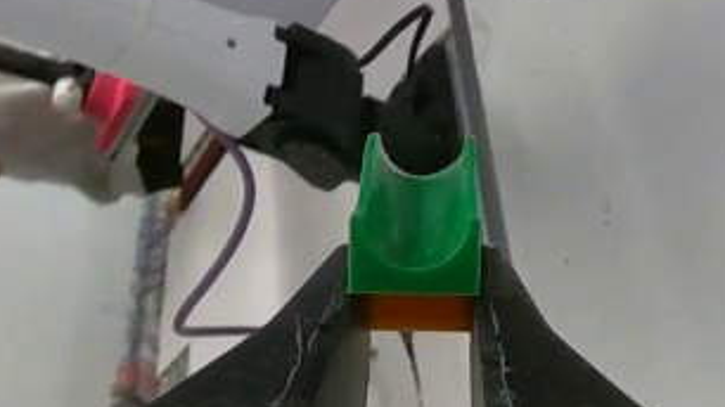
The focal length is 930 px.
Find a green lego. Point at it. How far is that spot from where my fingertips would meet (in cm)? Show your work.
Where the fingertips would meet: pixel (421, 264), depth ≈ 14.9 cm
Green lego: pixel (418, 225), depth ≈ 12.5 cm
Forward = object depth − fingertip depth = 12.5 − 14.9 = -2.4 cm
Right of the fingertips ≈ 0.0 cm
Down from the fingertips ≈ -0.8 cm
Straight-line distance = √(forward² + right² + down²) = √((-2.4)² + 0.0² + (-0.8)²) = 2.5 cm
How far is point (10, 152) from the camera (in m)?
1.526
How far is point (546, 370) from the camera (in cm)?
9.2
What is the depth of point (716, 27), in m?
0.491
